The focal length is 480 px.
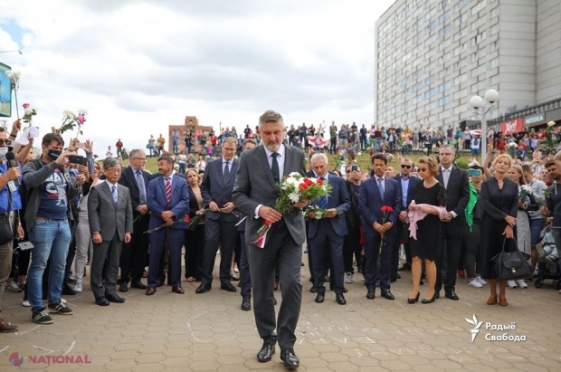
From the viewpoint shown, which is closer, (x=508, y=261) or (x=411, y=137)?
(x=508, y=261)

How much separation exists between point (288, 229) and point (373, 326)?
6.91 ft

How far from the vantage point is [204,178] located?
320 inches

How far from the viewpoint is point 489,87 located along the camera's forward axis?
212 ft

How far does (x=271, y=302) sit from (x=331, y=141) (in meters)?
29.4

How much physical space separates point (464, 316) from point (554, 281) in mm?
3304

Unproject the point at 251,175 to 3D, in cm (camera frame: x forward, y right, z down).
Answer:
(482, -28, -11)

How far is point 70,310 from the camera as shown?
21.1ft

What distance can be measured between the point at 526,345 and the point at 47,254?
5.71 metres

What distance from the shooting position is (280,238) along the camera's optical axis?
4.73m

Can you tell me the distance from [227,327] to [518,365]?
317 cm

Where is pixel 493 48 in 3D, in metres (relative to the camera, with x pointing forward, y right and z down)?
(63.28, 27.84, -17.97)

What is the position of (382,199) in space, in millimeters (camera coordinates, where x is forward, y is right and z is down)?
(7793, 1638, 218)

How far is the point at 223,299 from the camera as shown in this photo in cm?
746

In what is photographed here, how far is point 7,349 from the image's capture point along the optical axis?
4914 mm

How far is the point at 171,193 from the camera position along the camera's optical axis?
8.12 metres

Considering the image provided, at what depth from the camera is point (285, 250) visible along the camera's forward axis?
475 centimetres

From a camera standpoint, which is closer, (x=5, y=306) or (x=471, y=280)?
(x=5, y=306)

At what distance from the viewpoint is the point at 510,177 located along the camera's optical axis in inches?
350

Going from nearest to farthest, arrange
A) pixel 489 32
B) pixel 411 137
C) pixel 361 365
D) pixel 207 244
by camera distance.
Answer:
pixel 361 365 → pixel 207 244 → pixel 411 137 → pixel 489 32

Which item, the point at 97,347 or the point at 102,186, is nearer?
the point at 97,347

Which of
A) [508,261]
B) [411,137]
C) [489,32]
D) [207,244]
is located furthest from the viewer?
[489,32]

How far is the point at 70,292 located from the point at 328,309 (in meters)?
4.09
